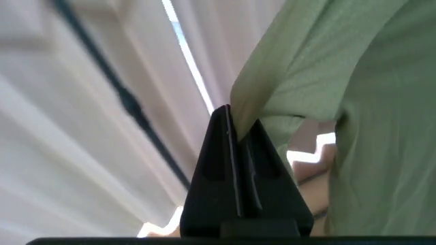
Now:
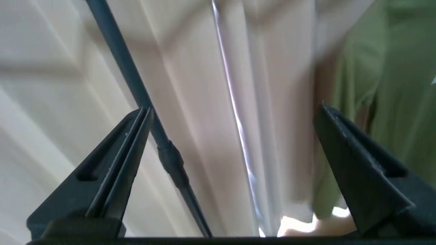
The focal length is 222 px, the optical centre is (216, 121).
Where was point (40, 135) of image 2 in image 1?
[21, 101]
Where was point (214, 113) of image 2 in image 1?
[175, 71]
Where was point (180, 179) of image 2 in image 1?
[143, 122]
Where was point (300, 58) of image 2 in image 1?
[246, 13]
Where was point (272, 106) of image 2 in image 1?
[230, 61]
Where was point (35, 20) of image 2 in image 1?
out of view
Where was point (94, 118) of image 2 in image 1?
[67, 83]
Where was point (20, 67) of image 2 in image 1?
out of view
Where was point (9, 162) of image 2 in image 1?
out of view
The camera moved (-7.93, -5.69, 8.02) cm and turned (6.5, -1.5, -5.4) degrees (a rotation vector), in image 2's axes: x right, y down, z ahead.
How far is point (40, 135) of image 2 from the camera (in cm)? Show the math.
Same point in image 1: (21, 101)
Lens distortion: too large to triangulate
Depth by eye ≈ 42.4 cm
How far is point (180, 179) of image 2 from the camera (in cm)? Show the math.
Same point in image 1: (143, 122)
Lens distortion: small
With the camera's turn undone = (143, 122) rotated by (-6.5, 1.5, 5.4) degrees = (148, 141)
Shift in y = 141 - 179 = -38 px
Pixels from centre = 141 - 121 = 20 px
Depth = (focal length × move down - pixels from centre × move ahead) / shift = (222 × (-5.69) - 20 × 8.02) / (-38) = (-1263.18 - 160.4) / (-38) = -1423.58 / (-38) = 37.5 cm
